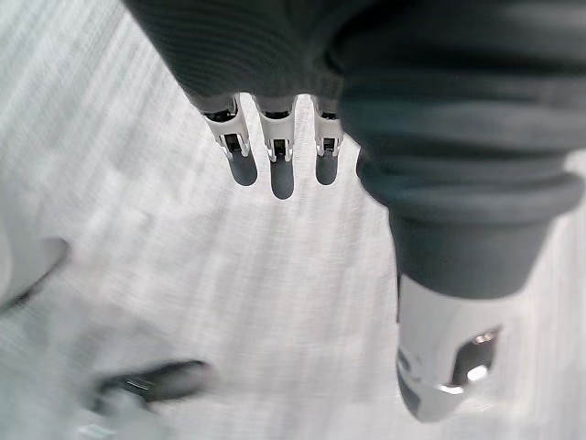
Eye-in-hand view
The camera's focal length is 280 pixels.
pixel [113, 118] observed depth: 51.3 centimeters
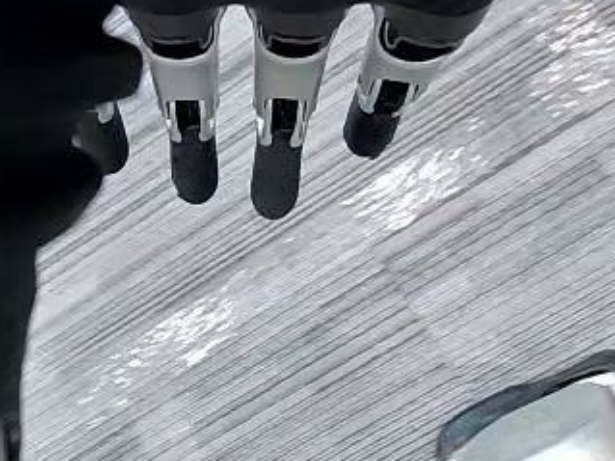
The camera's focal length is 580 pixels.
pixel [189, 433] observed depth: 54.8 centimeters
